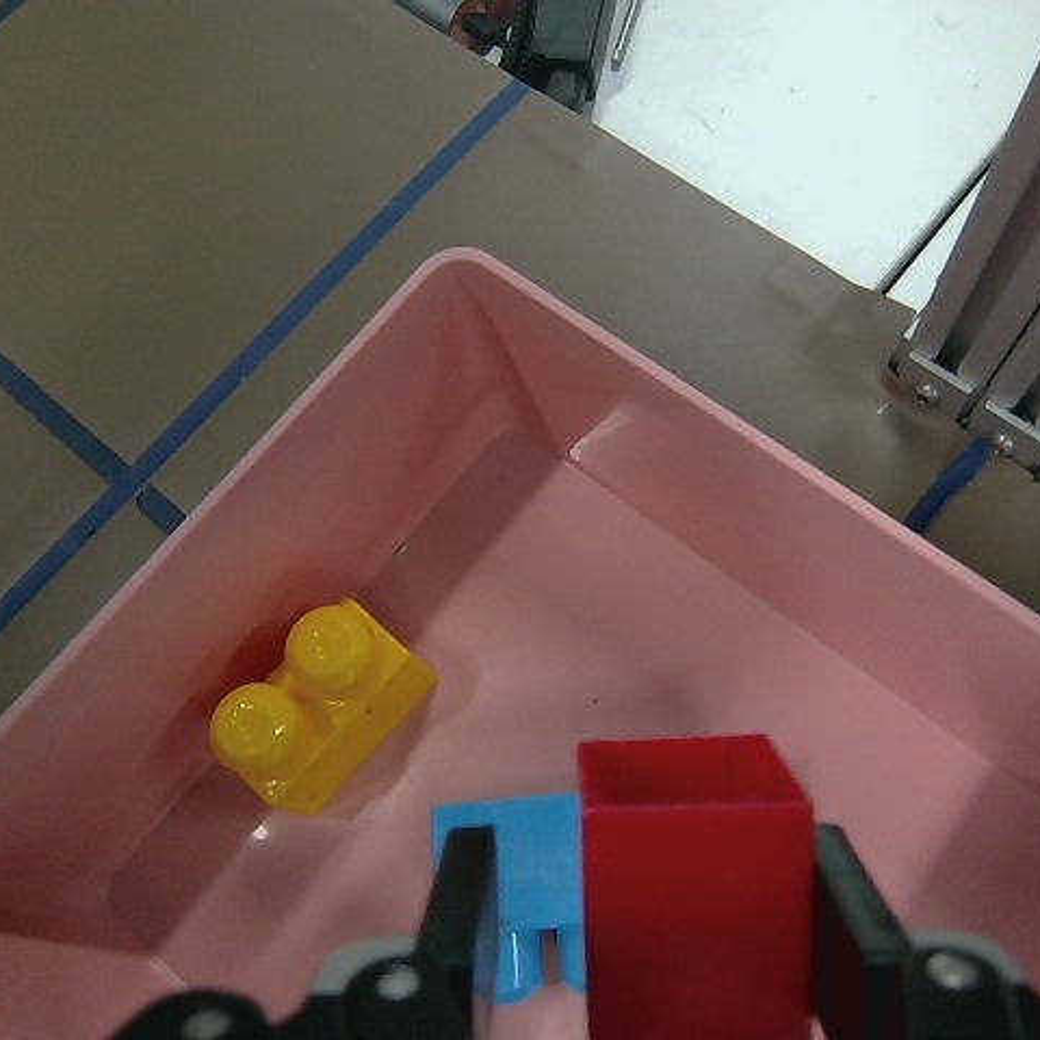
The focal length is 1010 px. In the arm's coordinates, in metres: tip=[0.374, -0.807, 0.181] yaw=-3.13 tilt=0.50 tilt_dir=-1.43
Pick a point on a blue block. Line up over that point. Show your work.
Blue block: pixel (534, 828)
Where the gripper would land: (644, 882)
Offset right in the image ≈ -0.035 m
Offset up in the image ≈ 0.021 m
Image right, in the arm's axes = (cos(yaw), sin(yaw)) = (cos(-3.13), sin(-3.13)) = (-1.000, -0.012)
Image up, in the arm's axes = (-sin(yaw), cos(yaw)) = (0.012, -1.000)
Move = offset right × image right + offset up × image up = -0.035 × (-1.000, -0.012) + 0.021 × (0.012, -1.000) = (0.035, -0.021) m
New position = tip + move = (0.374, -0.807) + (0.035, -0.021) = (0.409, -0.828) m
Distance to move = √(0.035² + (-0.021)²) = 0.041 m
Lined up before moving (within 0.02 m)? 0.041 ≥ 0.02, so no
